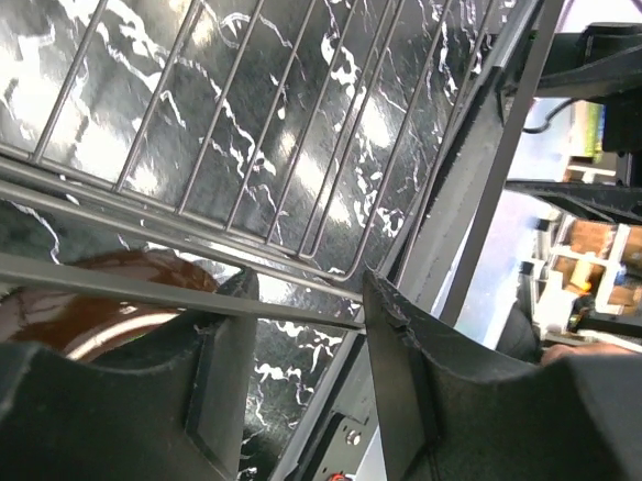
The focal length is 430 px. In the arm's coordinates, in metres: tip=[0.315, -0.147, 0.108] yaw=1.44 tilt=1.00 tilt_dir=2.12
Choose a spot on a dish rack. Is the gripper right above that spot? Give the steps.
Dish rack: pixel (4, 170)
Spot straight below the gripper: (161, 221)
Gap right in the picture: about -0.060 m
Gap up in the picture: about 0.034 m
Picture right, in the arm's axes = (cos(yaw), sin(yaw)) = (cos(1.44), sin(1.44)) = (0.130, 0.991)
Picture up, in the arm's axes = (-sin(yaw), cos(yaw)) = (-0.991, 0.130)
Move = gap right * picture right + gap up * picture up = -0.060 * (0.130, 0.991) + 0.034 * (-0.991, 0.130) = (-0.041, -0.055) m
Goal = tip + move = (0.315, -0.147) + (-0.041, -0.055) = (0.274, -0.202) m
Length of the move = sqrt((-0.041)^2 + (-0.055)^2) = 0.069 m
Lined up (within 0.02 m)? 0.069 >= 0.02, so no
